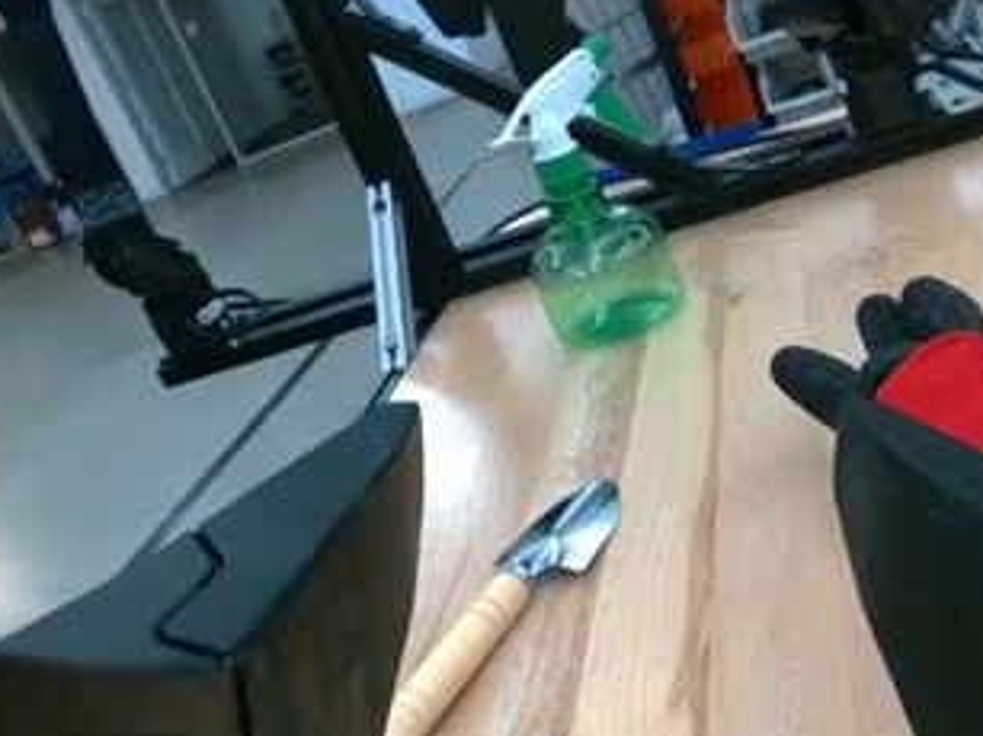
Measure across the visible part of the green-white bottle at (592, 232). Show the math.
True size ≈ 16.6 cm
Endpoints: (543, 74), (626, 340)
Size in the image = √((626 - 543)² + (340 - 74)²) = 279 px
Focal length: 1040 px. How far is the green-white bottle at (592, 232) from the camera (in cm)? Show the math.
Distance from the camera = focal length · true size / size in the image = 1040 · 16.6 / 279 = 61.9 cm
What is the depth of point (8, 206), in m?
4.979
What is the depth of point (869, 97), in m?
0.715
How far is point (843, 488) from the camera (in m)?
0.105
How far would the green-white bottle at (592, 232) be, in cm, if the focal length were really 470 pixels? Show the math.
Distance from the camera = focal length · true size / size in the image = 470 · 16.6 / 279 = 28.0 cm
